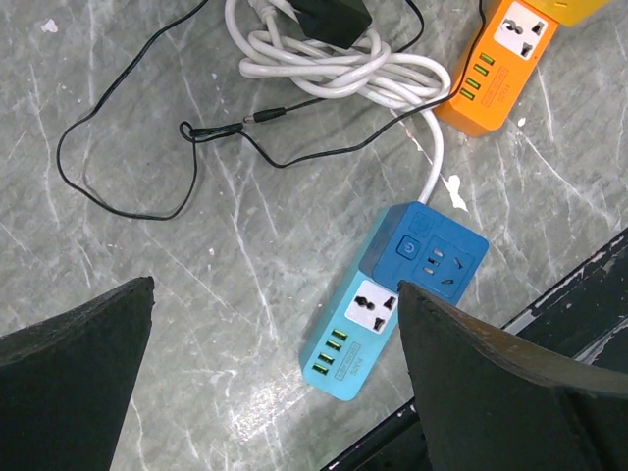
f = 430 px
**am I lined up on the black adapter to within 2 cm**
No.

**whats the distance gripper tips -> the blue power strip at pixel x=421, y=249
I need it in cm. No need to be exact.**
15 cm.

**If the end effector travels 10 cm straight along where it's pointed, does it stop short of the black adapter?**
Yes.

